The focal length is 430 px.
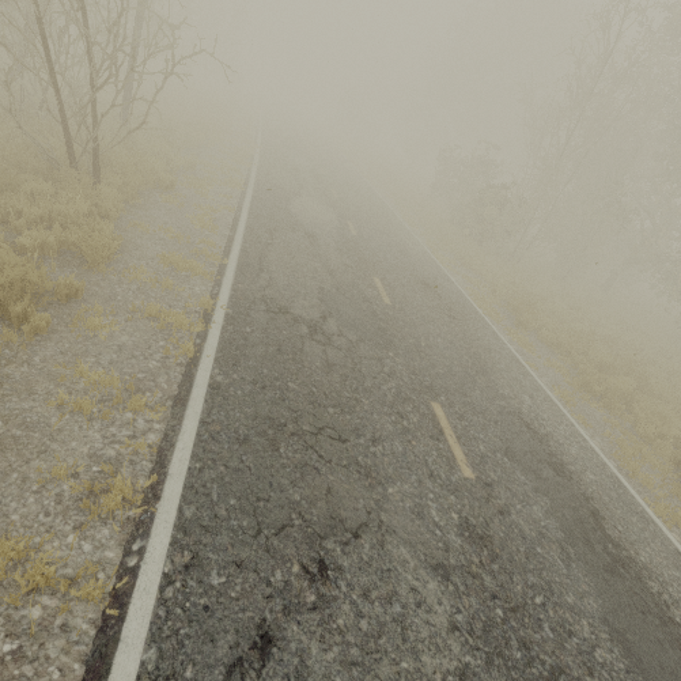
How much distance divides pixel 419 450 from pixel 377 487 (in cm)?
111

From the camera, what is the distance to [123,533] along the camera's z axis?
142 inches

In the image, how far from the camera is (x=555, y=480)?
6.83 meters

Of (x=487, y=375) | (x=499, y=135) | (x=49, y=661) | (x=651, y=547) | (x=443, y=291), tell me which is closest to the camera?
(x=49, y=661)

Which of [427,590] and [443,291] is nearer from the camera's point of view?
[427,590]

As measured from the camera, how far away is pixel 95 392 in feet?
15.6

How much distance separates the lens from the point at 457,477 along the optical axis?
5817mm

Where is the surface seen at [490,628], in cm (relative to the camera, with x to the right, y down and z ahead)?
(133, 259, 418)

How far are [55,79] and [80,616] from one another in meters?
8.64

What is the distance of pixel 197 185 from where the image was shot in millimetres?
12623

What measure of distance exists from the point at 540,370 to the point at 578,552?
6423mm

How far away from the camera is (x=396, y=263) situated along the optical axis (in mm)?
13433

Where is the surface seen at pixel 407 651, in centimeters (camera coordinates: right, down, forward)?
(52, 249, 367)

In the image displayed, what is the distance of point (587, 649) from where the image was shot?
14.7 feet

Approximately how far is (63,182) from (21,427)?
6411mm

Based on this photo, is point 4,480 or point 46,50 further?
point 46,50

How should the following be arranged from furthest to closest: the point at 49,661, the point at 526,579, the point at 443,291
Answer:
1. the point at 443,291
2. the point at 526,579
3. the point at 49,661

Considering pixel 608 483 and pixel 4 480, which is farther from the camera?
pixel 608 483

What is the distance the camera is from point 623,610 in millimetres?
5150

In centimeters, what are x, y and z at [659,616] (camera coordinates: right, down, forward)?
(357, 309, 538)

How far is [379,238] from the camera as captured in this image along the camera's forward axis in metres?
15.3
